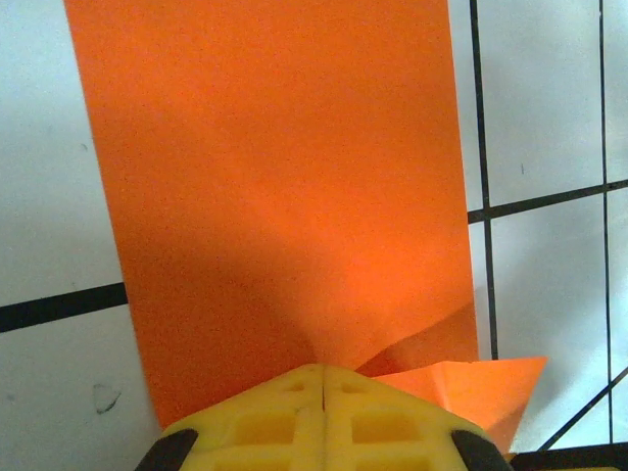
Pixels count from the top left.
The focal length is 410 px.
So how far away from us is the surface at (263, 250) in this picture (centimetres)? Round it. 9 centimetres.
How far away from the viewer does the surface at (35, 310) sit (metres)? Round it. 0.06 metres.
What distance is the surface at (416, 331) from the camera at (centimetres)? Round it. 11 centimetres.
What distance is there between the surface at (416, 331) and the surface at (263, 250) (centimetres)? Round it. 5 centimetres.
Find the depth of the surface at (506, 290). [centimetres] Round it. 14 centimetres.
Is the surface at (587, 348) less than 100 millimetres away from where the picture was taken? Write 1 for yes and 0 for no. 0
